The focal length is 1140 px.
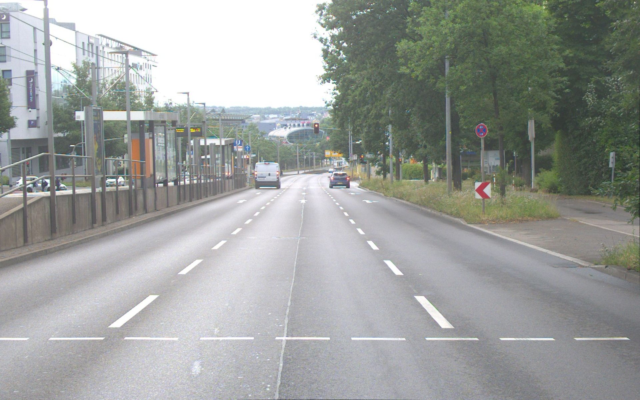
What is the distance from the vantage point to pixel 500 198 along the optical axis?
120ft

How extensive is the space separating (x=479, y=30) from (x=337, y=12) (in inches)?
484

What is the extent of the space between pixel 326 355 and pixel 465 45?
92.1ft

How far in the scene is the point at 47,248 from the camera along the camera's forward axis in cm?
2184

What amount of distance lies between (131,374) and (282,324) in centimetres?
310

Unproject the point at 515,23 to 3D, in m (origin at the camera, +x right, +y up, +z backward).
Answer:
(6.15, 5.35, -35.53)

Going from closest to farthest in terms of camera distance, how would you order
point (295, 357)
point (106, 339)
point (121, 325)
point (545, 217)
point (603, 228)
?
point (295, 357)
point (106, 339)
point (121, 325)
point (603, 228)
point (545, 217)

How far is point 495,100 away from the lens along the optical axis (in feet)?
124

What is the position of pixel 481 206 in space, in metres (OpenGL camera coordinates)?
(5.11, -0.32, -35.75)

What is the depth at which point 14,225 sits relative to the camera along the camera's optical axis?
20.9m

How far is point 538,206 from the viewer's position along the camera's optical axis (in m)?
36.3

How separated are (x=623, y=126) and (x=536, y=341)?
126ft

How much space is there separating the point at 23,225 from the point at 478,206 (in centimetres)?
1787

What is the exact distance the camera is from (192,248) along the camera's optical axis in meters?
23.4

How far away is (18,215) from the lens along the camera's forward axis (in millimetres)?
21199

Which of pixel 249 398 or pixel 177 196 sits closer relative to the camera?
pixel 249 398

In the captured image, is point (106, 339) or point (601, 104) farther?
point (601, 104)

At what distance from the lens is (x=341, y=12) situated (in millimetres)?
43959

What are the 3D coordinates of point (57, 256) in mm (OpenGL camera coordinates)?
(-4772, -1110, -20956)

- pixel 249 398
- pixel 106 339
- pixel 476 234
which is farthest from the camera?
pixel 476 234

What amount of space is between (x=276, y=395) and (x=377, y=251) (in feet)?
48.8

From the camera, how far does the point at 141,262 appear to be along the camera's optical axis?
19916 mm

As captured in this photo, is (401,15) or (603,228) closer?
(603,228)
